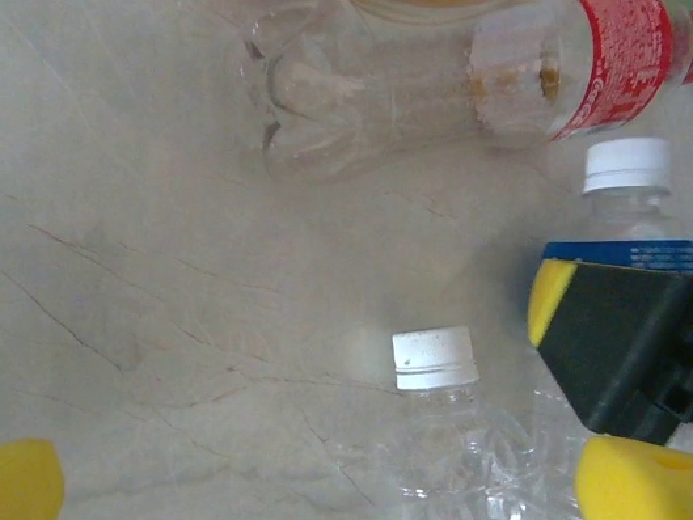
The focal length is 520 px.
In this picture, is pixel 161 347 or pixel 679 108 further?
pixel 679 108

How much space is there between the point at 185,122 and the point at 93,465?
121 mm

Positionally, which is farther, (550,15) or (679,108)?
(679,108)

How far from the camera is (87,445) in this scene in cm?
16.2

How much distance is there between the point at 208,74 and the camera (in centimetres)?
18.2

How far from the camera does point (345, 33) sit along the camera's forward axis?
0.537 feet

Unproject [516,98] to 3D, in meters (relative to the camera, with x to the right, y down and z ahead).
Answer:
(0.065, -0.061, 0.201)

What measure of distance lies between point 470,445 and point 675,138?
217 mm

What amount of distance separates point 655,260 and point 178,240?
17.6 cm

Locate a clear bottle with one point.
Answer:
[452, 480]

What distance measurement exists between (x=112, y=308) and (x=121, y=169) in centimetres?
4.7

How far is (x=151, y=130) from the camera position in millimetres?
173

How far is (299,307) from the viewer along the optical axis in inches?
7.80

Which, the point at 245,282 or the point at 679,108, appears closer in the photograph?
the point at 245,282

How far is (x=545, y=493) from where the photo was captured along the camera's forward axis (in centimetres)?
26.1

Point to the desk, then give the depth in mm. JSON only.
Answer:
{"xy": [98, 218], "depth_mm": 165}

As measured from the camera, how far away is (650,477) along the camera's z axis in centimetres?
7.7

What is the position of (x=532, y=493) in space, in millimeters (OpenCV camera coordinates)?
(92, 115, 256)

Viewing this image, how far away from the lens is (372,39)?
0.565ft
